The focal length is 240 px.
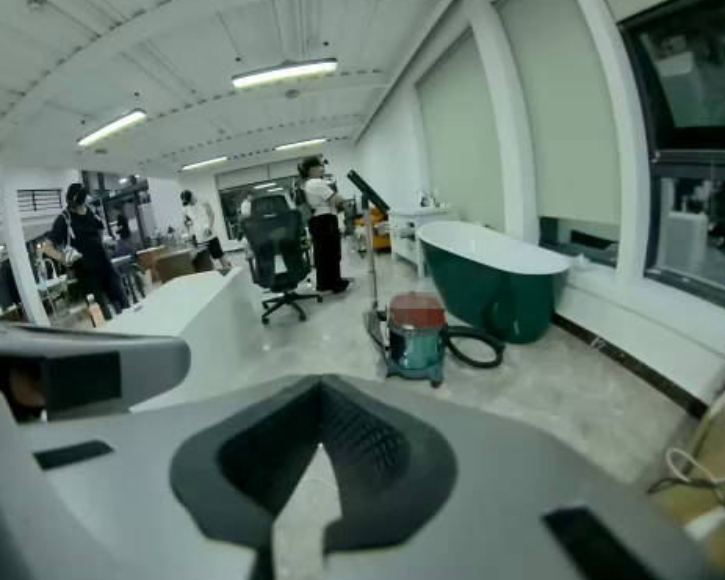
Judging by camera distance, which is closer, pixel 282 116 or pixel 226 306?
pixel 226 306

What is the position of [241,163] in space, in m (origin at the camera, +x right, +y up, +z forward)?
(-2.621, 2.763, 4.298)

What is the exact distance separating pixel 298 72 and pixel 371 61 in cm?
123.9

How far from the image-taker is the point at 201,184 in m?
4.193

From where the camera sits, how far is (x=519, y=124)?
144.2 cm

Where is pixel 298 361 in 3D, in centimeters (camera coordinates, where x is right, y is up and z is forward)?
(-43.3, -50.3, 158.8)

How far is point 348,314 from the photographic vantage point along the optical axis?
2191 mm

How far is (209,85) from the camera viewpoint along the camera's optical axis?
1.969 meters

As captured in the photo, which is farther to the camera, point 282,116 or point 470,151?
point 282,116

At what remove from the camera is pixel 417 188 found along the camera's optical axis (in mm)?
3367

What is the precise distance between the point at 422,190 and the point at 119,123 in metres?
4.113

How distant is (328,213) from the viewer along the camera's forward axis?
2369mm

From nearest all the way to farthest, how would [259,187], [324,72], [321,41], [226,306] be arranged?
[226,306] < [321,41] < [324,72] < [259,187]

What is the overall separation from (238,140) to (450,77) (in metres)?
4.325

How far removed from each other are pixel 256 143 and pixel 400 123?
10.245 feet

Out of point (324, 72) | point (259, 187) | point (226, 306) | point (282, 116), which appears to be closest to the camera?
point (226, 306)

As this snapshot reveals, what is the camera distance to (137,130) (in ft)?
7.199

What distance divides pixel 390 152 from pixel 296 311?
3356mm

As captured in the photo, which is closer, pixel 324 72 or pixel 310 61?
pixel 310 61

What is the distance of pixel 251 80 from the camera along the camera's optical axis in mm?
1792

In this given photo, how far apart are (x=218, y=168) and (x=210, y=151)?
0.437 meters

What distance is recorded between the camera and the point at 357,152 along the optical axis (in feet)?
16.123

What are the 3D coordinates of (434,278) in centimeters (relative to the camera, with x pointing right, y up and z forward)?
(60.0, 9.0, 196.7)
